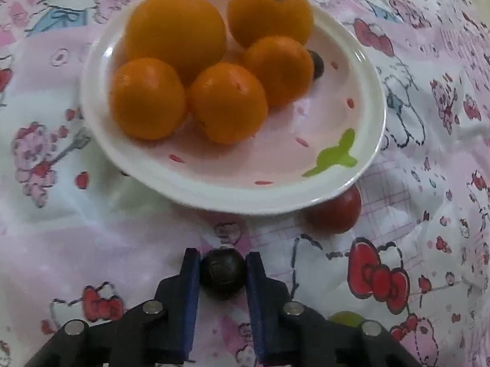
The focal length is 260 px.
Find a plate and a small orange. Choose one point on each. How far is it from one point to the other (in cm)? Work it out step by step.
Plate: pixel (312, 148), depth ≈ 15.2 cm
Small orange: pixel (227, 100), depth ≈ 12.0 cm
Difference in the image plane ≈ 5.5 cm
Depth difference = 15.2 − 12.0 = 3.2 cm
Distance = √(difference in the image plane² + depth difference²) = √(5.5² + 3.2²) = 6.4 cm
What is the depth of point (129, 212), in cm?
13.2
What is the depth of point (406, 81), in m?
0.17
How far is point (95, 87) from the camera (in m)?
0.13
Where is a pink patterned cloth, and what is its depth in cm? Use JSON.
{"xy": [30, 234], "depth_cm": 11.4}
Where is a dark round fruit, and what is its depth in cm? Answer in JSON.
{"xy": [223, 266], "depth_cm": 11.2}
